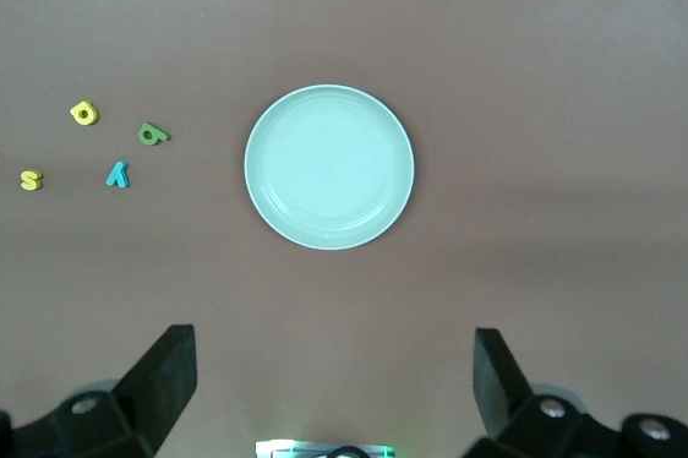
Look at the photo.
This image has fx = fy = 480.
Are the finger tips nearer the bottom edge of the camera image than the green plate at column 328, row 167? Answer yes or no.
Yes
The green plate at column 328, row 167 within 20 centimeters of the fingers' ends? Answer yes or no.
No
